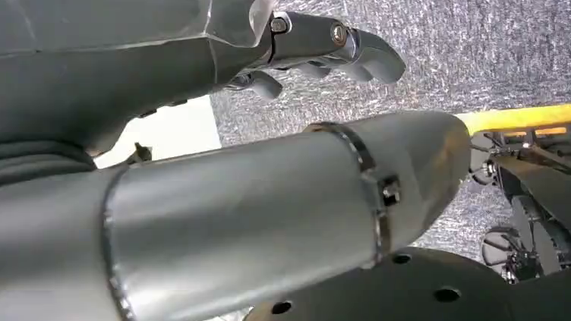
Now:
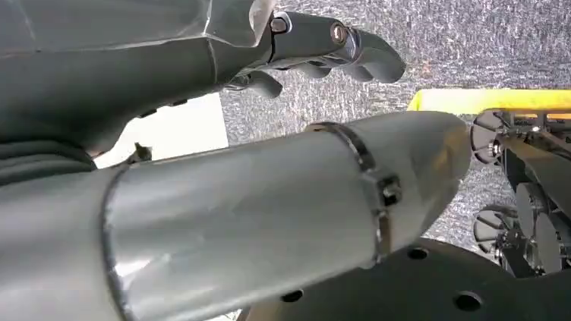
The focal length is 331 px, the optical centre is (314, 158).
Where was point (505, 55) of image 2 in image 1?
[487, 78]
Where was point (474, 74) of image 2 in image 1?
[460, 100]
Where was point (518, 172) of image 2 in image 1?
[516, 190]
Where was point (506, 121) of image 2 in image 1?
[497, 141]
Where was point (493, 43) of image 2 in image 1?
[473, 69]
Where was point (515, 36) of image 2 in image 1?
[493, 60]
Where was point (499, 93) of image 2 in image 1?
[486, 115]
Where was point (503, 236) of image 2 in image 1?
[512, 257]
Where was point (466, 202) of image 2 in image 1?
[471, 226]
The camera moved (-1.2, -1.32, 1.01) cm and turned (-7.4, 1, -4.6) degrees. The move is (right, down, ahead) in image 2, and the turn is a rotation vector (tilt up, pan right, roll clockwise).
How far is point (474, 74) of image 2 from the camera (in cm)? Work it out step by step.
In image 1: (460, 100)
Lens distortion: small
Without the rotation = (460, 100) rotated by (7.4, -1, 4.6) degrees = (463, 67)
Shift in x = 463 - 474 = -11 px
Pixels from centre = 463 - 314 = 149 px
Depth = (focal length × move right - pixels from centre × move ahead) / shift = (331 × (-1.2) - 149 × 1.01) / (-11) = (-397.2 - 150.49) / (-11) = -547.69 / (-11) = 49.8 cm
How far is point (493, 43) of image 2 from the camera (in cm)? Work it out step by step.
In image 1: (473, 69)
Lens distortion: small
Without the rotation = (473, 69) rotated by (7.4, -1, 4.6) degrees = (481, 36)
Shift in x = 481 - 493 = -12 px
Pixels from centre = 481 - 314 = 167 px
Depth = (focal length × move right - pixels from centre × move ahead) / shift = (331 × (-1.2) - 167 × 1.01) / (-12) = (-397.2 - 168.67) / (-12) = -565.87 / (-12) = 47.2 cm
